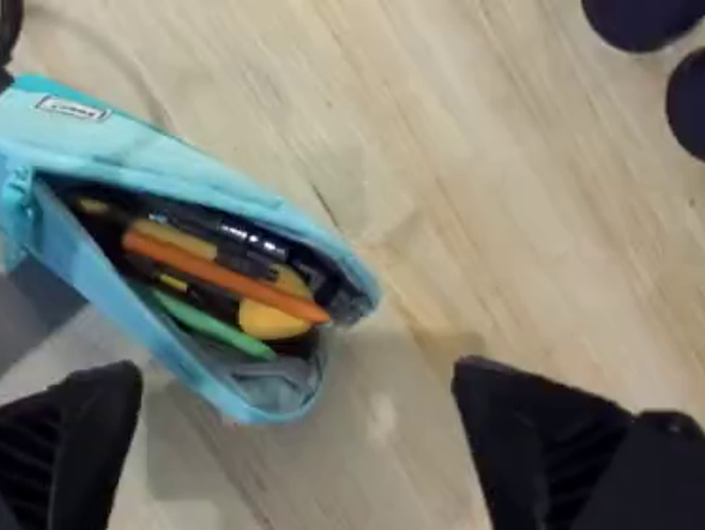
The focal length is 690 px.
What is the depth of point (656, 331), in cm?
42.5
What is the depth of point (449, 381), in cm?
41.3
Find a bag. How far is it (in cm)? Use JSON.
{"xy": [51, 144], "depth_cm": 30.4}
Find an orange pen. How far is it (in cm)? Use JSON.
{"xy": [140, 244], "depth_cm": 35.3}
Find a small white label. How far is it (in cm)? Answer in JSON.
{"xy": [51, 104], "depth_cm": 34.6}
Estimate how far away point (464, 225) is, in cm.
41.2
